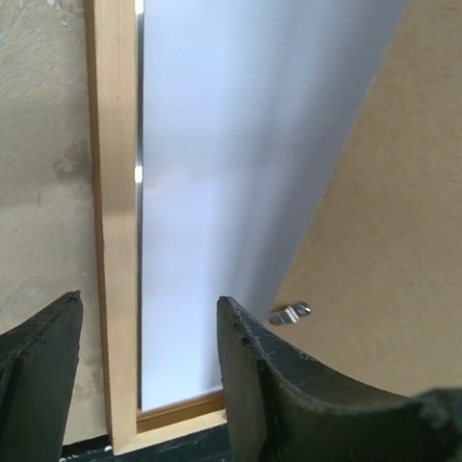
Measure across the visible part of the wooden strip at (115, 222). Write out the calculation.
True span ≈ 1.9 cm
Endpoints: (95, 224), (135, 222)
Apparent span = sqrt((135 - 95)^2 + (224 - 222)^2) = 40 px
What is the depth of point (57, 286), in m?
0.208
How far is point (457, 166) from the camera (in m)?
0.133
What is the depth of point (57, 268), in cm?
20.4
